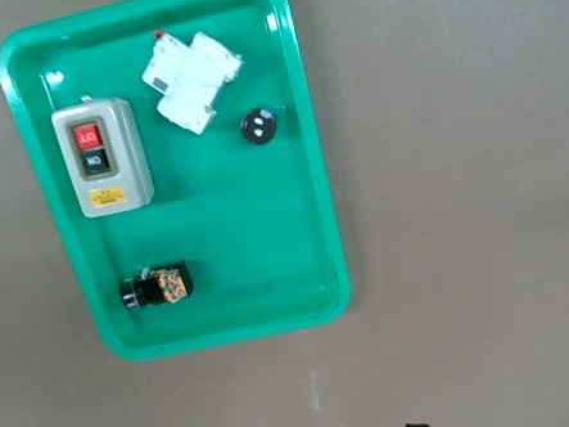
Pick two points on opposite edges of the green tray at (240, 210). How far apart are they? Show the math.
Physical size ≈ 26.1 cm
Edges: (49, 205), (318, 138)
Size in the image = sqrt((318 - 49)^2 + (205 - 138)^2) = 277 px
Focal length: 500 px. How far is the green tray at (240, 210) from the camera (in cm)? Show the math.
Distance from the camera = focal length * physical size / size in the image = 500 * 26.1 / 277 = 47.1 cm
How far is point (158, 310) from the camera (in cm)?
53.6
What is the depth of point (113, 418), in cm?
58.7
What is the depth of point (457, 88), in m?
0.462
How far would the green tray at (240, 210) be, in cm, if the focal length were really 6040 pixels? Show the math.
Distance from the camera = focal length * physical size / size in the image = 6040 * 26.1 / 277 = 569.1 cm
